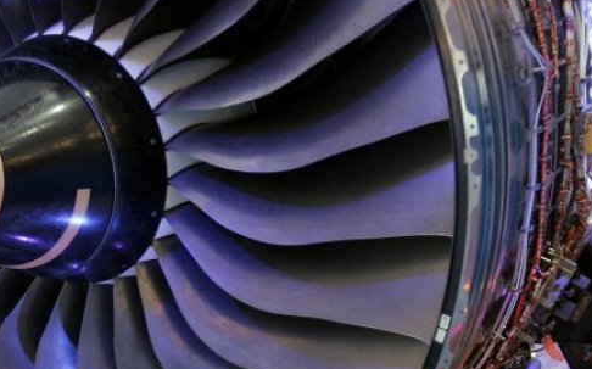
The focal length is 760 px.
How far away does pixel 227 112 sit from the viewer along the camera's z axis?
1.73m

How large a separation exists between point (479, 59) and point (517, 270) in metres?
0.43

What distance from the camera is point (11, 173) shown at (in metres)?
1.54

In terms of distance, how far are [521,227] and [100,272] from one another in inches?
38.1

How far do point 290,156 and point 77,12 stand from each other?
66 centimetres

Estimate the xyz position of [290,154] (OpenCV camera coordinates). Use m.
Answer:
(-0.01, -0.06, 1.52)

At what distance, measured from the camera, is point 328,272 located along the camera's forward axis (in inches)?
61.1

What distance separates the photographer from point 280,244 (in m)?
1.56

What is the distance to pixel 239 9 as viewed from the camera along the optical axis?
4.97 feet

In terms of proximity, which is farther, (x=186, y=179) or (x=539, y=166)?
(x=186, y=179)

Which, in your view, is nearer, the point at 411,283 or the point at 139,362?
the point at 411,283

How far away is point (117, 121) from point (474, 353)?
86 cm

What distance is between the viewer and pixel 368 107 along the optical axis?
1408mm

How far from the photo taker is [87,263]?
69.2 inches

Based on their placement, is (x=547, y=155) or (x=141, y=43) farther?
(x=141, y=43)

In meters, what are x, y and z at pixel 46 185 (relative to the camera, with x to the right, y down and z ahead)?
(-0.49, 0.00, 1.57)

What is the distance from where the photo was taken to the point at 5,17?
6.35 feet

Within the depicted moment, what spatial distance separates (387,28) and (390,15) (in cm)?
27

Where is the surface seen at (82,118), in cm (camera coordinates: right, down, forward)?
(-44, -14, 162)

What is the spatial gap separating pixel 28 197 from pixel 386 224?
709 millimetres

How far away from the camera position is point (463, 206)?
3.82ft
